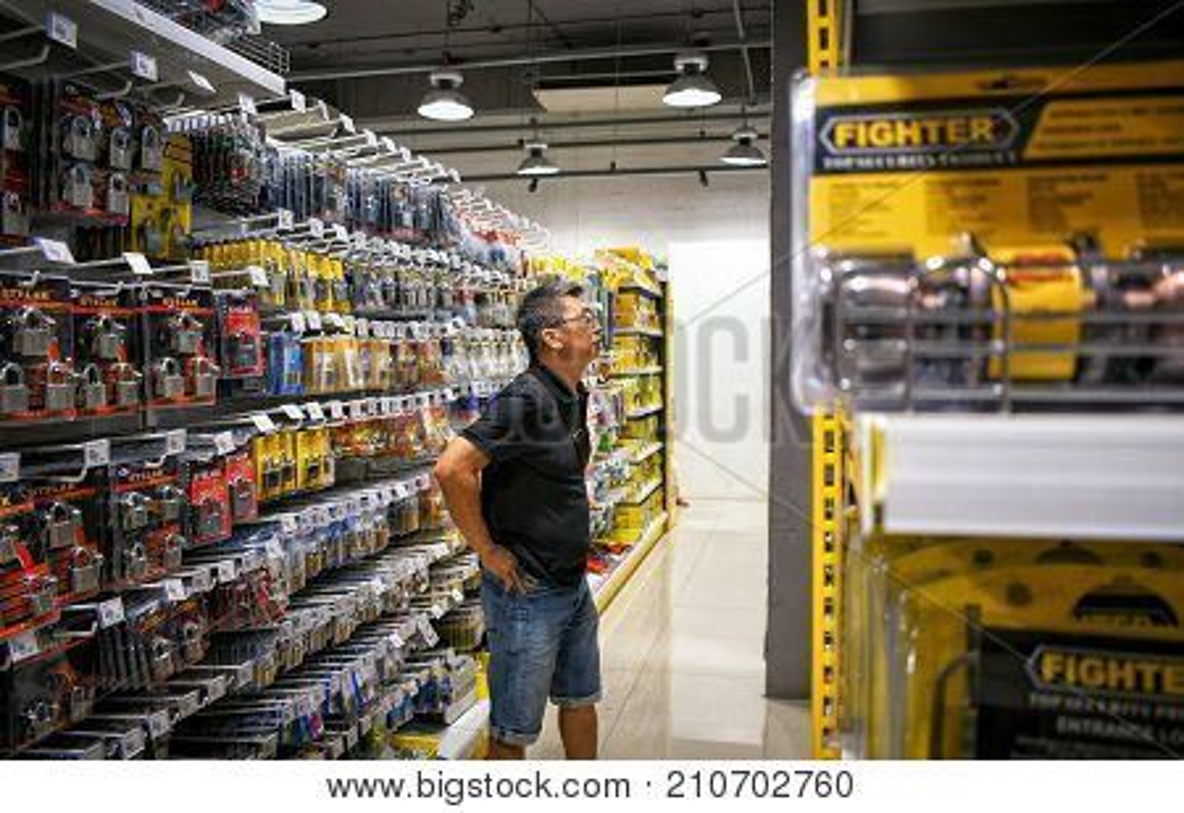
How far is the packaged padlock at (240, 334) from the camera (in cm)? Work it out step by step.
Opposite edges: (237, 290), (244, 378)
Actual span ≈ 25.3 cm
Span in pixels = √((244 - 237)² + (378 - 290)²) = 88 px
Focal length ≈ 960 px
Distance = focal length · actual span / span in pixels = 960 · 25.3 / 88 = 276.0 cm
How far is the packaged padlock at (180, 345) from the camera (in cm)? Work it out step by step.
Opposite edges: (176, 285), (182, 405)
Actual span ≈ 30.8 cm
Span in pixels = √((182 - 176)² + (405 - 285)²) = 120 px
Distance = focal length · actual span / span in pixels = 960 · 30.8 / 120 = 246.4 cm
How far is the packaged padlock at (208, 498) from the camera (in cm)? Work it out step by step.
Opposite edges: (204, 465), (211, 543)
Actual span ≈ 21.3 cm
Span in pixels = √((211 - 204)² + (543 - 465)²) = 78 px
Distance = focal length · actual span / span in pixels = 960 · 21.3 / 78 = 262.2 cm
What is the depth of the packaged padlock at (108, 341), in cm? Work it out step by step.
Opposite edges: (103, 285), (111, 413)
Actual span ≈ 29.9 cm
Span in pixels = √((111 - 103)² + (413 - 285)²) = 128 px
Distance = focal length · actual span / span in pixels = 960 · 29.9 / 128 = 224.2 cm
